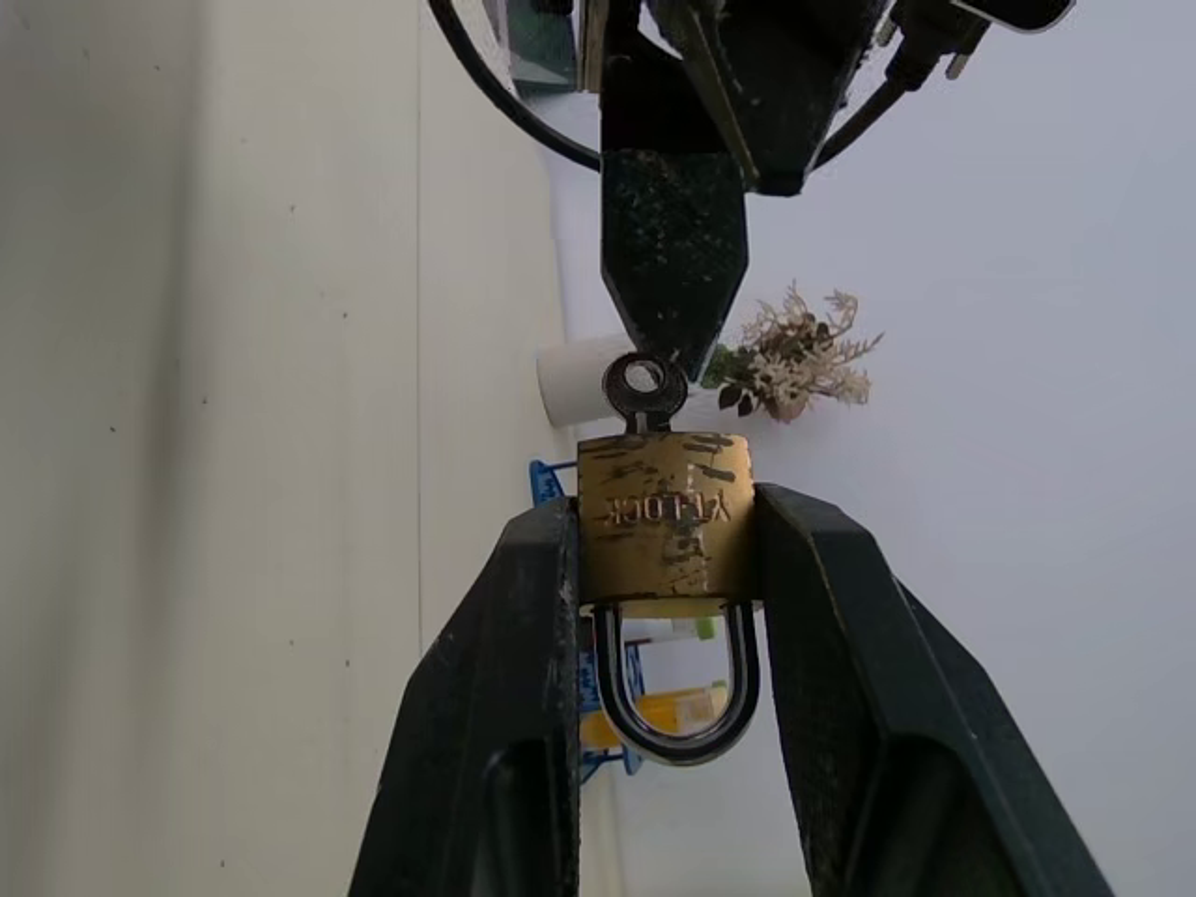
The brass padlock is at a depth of 0.09 m.
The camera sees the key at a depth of 0.11 m.
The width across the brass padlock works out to 0.02 m.
